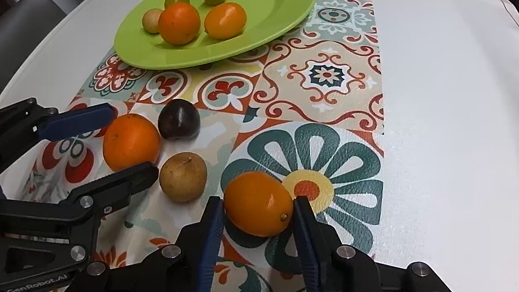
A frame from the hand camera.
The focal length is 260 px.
How wide is the tan fruit at [183, 176] where the fingers would close on it?
=> Roughly 26 millimetres
the depth at the dark fruit at [178, 118]?
=> Roughly 156 millimetres
